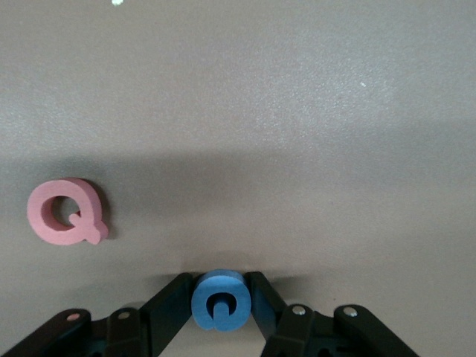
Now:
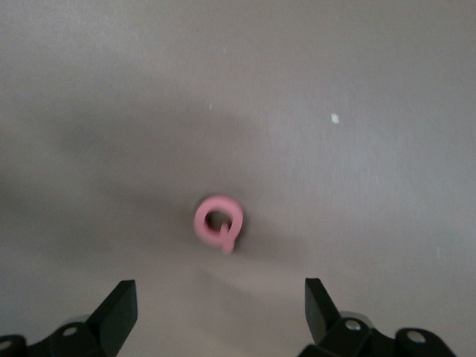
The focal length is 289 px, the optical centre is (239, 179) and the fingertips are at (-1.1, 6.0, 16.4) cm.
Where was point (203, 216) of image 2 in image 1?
[38, 213]
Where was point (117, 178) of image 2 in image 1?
out of view
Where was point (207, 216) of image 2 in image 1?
[47, 210]
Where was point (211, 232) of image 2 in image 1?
[60, 226]
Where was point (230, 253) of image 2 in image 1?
[101, 239]
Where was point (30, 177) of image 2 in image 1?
out of view
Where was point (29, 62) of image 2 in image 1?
out of view
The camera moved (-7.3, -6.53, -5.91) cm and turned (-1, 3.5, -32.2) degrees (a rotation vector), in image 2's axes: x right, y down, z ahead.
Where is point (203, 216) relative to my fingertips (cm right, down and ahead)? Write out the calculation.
Same point in image 1: (38, 213)
Lens distortion: small
Without the rotation = (38, 213) rotated by (1, -3.5, 32.2) degrees = (26, 87)
Shift in x = 26 - 203 = -177 px
Pixels from centre = 26 - 239 = -213 px
Depth = (focal length · move right - pixels from centre · move ahead) / shift = (289 · (-7.3) - (-213) · (-5.91)) / (-177) = (-2109.7 - 1258.83) / (-177) = -3368.53 / (-177) = 19.0 cm
Right of the camera = (x - centre x) · depth / focal length = (203 - 239) · 19.0 / 289 = -2.4 cm
Down from the camera = (y - centre y) · depth / focal length = (216 - 179) · 19.0 / 289 = 2.4 cm
From the fingertips = (right, down, depth) - fingertips = (-2.4, 2.4, 19.0) - (-1.1, 6.0, 16.4) = (-1.3, -3.6, 2.6) cm
Would the fingertips close on that exact spot? no
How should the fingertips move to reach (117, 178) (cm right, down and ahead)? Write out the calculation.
Same point in image 1: out of view, so can't triangulate
Depth by eye ≈ 19.5 cm
Right of the camera = (x - centre x) · depth / focal length = (117 - 239) · 19.5 / 289 = -8.2 cm
Down from the camera = (y - centre y) · depth / focal length = (178 - 179) · 19.5 / 289 = -0.1 cm
From the fingertips = (right, down, depth) - fingertips = (-8.2, -0.1, 19.5) - (-1.1, 6.0, 16.4) = (-7.1, -6.1, 3.1) cm
Would the fingertips close on that exact spot? no
